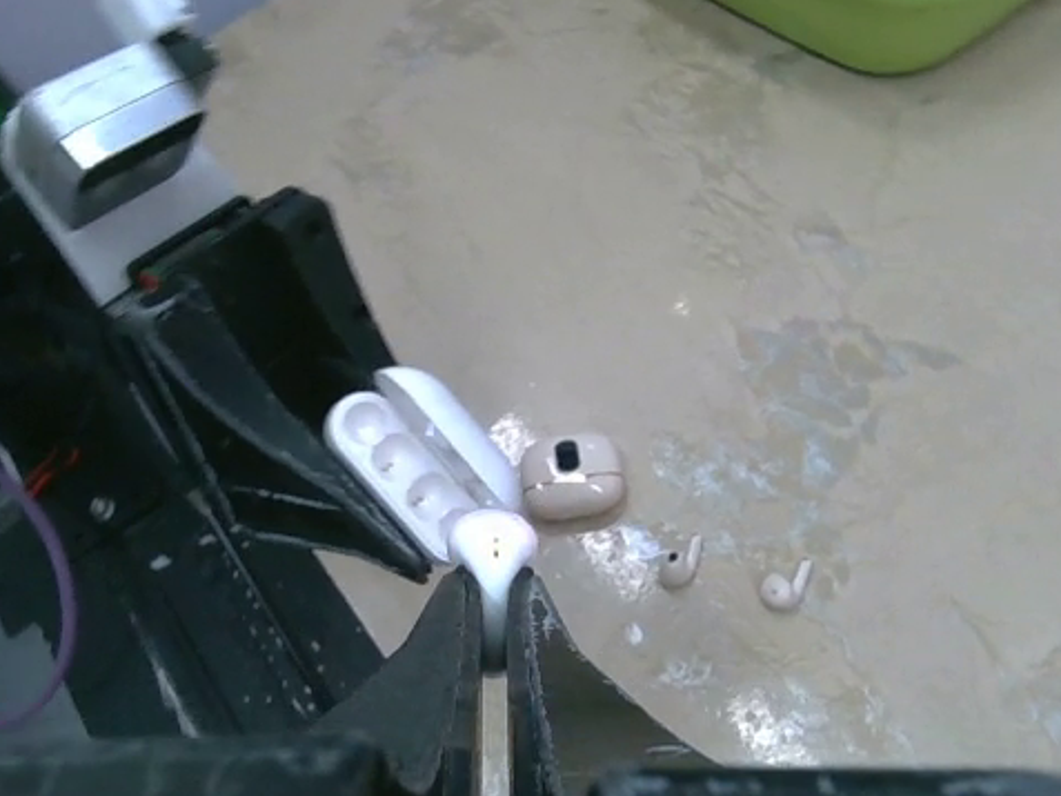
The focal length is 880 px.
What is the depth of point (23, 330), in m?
0.359
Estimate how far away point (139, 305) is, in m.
0.252
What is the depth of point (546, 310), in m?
0.523
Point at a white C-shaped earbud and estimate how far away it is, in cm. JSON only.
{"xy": [490, 539], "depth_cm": 14.1}
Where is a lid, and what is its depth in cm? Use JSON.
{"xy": [421, 399], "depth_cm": 27.7}
